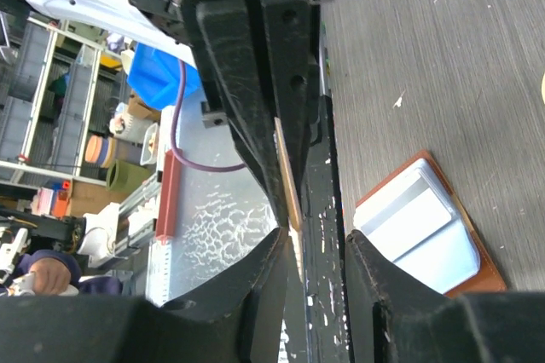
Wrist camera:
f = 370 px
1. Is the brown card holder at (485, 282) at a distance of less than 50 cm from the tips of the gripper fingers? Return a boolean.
true
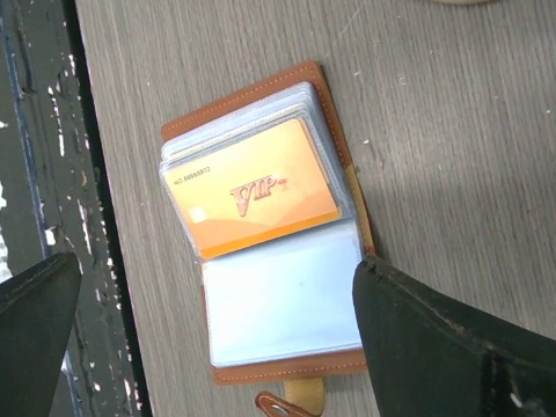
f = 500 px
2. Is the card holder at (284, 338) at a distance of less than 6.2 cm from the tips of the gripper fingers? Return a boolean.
false
